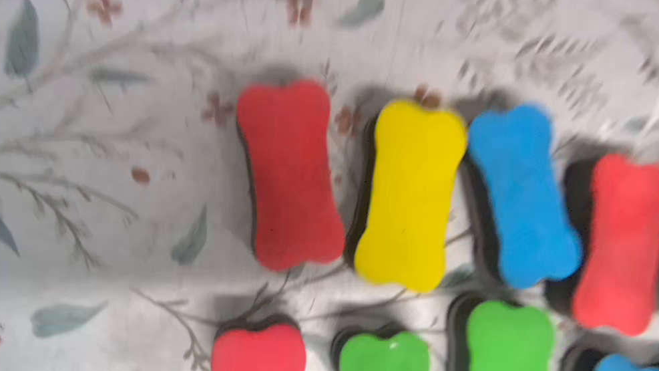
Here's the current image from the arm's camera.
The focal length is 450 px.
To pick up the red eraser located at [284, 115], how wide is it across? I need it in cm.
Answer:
About 3.1 centimetres.
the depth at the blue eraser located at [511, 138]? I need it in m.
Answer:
About 0.188 metres.
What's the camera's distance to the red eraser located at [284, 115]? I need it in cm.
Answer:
About 17.6 centimetres.
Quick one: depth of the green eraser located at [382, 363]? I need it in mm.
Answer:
About 183 millimetres.
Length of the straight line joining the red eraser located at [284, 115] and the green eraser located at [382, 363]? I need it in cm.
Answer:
About 10.1 centimetres.
